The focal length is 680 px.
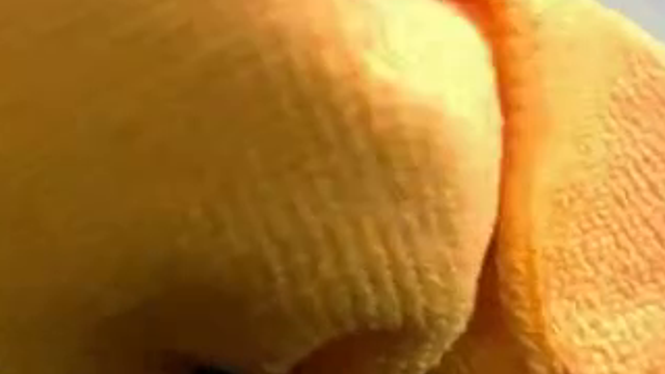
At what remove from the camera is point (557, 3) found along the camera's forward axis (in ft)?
0.37

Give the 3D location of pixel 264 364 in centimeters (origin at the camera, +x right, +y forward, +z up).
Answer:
(-0.8, 7.8, -2.1)

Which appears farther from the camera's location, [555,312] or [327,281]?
[555,312]

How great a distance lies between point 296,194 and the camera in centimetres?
7.4

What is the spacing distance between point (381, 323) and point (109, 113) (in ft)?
0.13

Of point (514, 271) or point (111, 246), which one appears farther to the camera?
point (514, 271)

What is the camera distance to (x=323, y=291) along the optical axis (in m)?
0.07

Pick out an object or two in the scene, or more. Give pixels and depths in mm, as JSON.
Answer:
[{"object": "microfiber cloth", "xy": [202, 142], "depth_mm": 74}]

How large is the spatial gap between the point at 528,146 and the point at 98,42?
0.212 ft

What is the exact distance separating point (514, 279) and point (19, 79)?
0.07 meters

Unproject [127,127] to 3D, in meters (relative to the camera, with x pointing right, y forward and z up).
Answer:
(-0.023, 0.075, 0.007)

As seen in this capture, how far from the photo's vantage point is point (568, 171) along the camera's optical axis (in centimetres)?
10.9

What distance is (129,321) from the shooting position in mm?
80

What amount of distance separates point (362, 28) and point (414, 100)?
0.035 feet

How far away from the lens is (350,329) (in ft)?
0.24

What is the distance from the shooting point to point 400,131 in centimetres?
7.5

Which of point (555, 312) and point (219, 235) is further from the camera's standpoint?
point (555, 312)

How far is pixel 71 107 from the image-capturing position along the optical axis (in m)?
0.07
